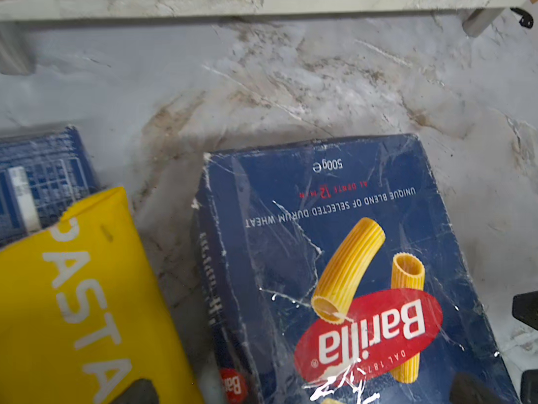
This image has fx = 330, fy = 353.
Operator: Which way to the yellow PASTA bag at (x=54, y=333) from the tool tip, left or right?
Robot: left
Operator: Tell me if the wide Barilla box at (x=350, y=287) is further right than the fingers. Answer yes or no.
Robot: yes
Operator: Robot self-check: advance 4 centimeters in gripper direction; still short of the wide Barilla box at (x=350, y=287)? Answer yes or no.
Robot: yes
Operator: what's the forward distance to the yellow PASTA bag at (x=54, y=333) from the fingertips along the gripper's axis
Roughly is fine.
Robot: 4 centimeters
